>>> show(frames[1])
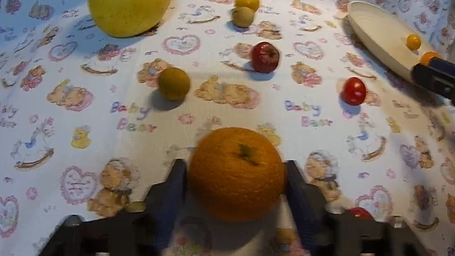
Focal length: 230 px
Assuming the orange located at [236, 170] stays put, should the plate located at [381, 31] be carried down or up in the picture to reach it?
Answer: Down.
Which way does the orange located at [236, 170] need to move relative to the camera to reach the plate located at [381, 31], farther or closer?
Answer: Farther.
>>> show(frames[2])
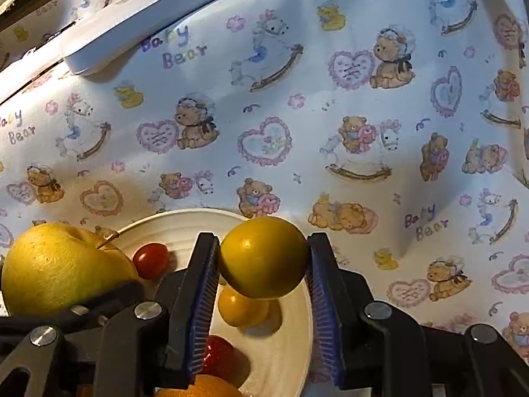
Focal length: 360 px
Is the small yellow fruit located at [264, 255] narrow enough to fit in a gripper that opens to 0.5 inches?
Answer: No.
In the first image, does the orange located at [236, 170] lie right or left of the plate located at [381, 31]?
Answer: Left.
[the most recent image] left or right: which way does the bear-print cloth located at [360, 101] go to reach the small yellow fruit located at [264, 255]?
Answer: Left.
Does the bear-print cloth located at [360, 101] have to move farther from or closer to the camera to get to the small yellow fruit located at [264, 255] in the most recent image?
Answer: Closer.
